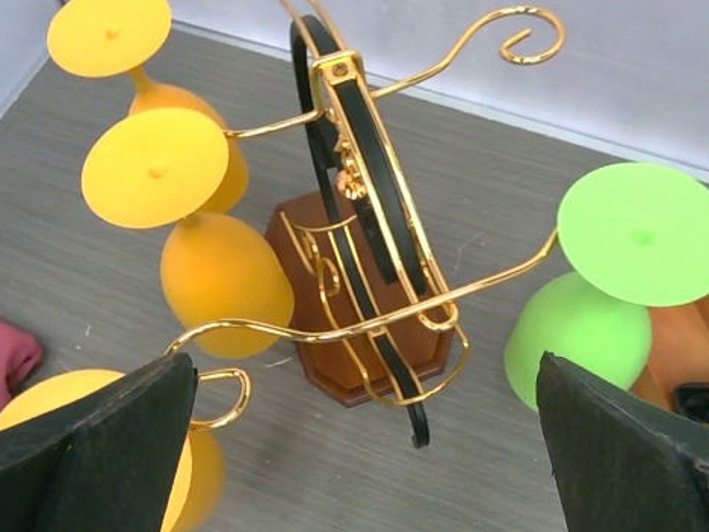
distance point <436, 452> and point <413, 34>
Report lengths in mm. 417 millimetres
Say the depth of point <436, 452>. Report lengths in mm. 487 millimetres
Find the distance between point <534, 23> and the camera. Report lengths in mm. 550 millimetres
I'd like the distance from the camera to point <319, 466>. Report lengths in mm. 489 millimetres
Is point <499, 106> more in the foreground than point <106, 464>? no
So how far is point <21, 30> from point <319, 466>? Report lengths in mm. 647 millimetres
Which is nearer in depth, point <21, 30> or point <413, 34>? point <413, 34>
